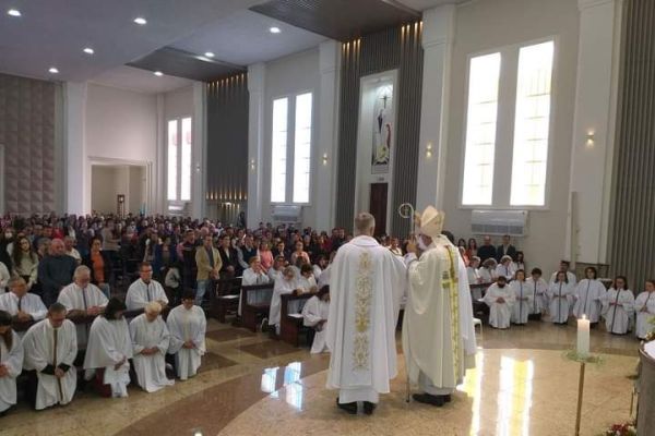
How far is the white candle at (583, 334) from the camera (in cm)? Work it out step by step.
Edges: (583, 315), (583, 357)
Real size ≈ 27.1 cm
Apparent size = 357 - 315 = 42 px
Focal length ≈ 520 px
Distance = focal length × real size / apparent size = 520 × 27.1 / 42 = 335.5 cm
